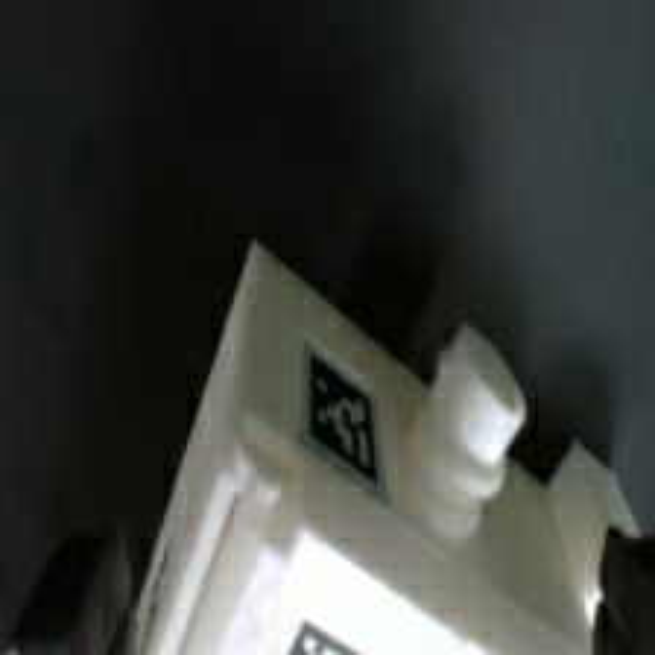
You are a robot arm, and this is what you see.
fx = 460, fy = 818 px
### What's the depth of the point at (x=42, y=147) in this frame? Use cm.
roughly 12.9 centimeters

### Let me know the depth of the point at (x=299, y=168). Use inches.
roughly 5.3 inches

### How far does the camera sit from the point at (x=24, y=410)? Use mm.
roughly 155 millimeters

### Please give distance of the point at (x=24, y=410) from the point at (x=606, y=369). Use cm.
roughly 19.8 centimeters

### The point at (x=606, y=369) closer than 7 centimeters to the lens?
no

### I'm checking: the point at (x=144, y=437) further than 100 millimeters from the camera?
yes

